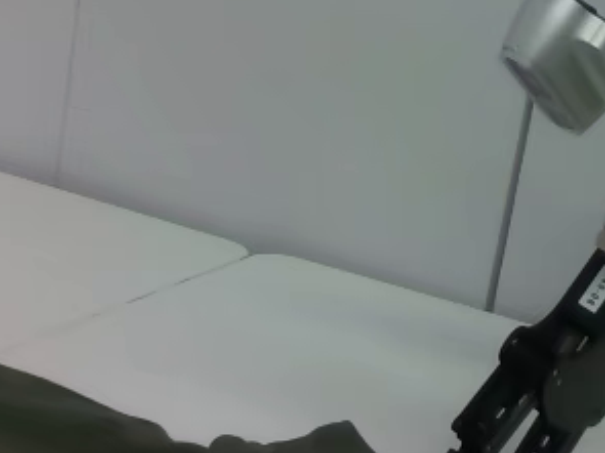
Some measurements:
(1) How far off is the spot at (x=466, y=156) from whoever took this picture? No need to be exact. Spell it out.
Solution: eighty-eight centimetres
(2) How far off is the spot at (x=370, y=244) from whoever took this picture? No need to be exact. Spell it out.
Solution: ninety-two centimetres
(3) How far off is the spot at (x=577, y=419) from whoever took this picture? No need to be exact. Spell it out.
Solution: fifty-five centimetres
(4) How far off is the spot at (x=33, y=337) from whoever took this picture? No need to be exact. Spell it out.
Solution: seventy-one centimetres
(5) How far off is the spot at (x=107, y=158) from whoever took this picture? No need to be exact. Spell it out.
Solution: one hundred one centimetres
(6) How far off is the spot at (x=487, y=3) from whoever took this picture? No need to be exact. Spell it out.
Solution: eighty-five centimetres
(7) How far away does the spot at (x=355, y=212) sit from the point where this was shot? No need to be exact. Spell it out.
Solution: ninety-two centimetres
